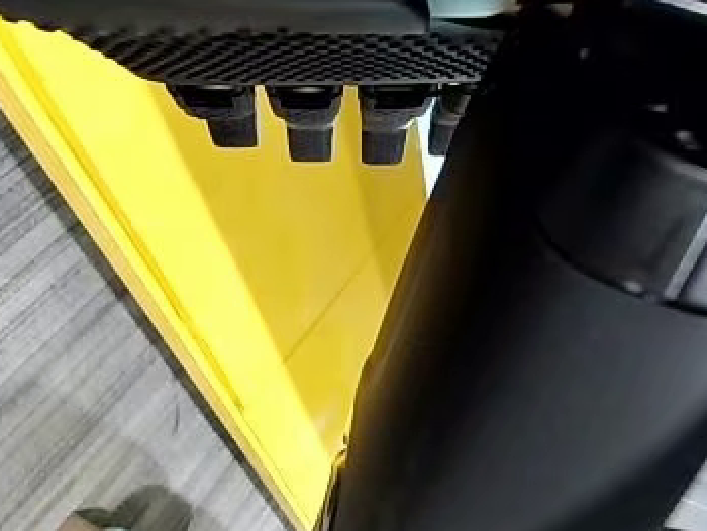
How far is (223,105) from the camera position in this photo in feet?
0.47

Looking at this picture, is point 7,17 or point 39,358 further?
point 39,358

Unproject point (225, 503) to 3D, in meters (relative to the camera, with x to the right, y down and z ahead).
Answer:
(-0.204, 0.376, 1.025)

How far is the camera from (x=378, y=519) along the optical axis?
0.234ft

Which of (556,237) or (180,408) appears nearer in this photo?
(556,237)

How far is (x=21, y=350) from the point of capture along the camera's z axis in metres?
0.64

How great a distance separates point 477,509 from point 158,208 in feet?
1.55

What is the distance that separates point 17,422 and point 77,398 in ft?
0.22

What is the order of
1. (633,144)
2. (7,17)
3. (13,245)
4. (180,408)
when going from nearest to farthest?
(633,144) < (7,17) < (13,245) < (180,408)

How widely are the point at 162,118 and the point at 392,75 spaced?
1.356 feet

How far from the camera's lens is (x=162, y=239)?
0.51 meters

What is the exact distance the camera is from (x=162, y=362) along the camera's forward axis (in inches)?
31.57

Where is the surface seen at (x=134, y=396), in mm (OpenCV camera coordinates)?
(-272, 161, 785)

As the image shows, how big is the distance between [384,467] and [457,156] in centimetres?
3.4

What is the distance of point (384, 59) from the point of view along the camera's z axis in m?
0.08

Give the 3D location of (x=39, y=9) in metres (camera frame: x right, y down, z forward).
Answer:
(-0.032, -0.026, 0.060)

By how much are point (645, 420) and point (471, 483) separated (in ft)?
0.06

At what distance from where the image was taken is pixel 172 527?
36.73 inches

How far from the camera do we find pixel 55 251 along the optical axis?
0.62 metres

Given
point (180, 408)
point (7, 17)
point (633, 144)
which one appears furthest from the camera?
point (180, 408)

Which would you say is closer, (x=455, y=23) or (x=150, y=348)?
(x=455, y=23)

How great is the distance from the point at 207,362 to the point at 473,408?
0.58 m

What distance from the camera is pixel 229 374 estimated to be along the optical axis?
25.50 inches
